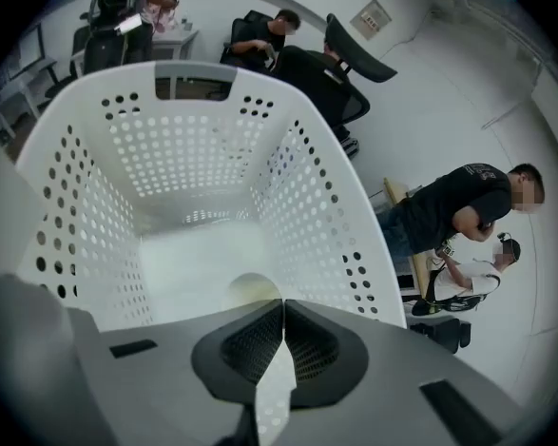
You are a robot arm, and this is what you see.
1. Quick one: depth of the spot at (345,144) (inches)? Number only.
83.6
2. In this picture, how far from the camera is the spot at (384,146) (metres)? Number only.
1.727
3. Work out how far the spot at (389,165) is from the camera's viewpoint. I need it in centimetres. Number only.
172.5
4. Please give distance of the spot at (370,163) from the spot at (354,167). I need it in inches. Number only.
12.2
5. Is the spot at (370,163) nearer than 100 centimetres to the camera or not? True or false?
False
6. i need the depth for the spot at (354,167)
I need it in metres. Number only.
2.246
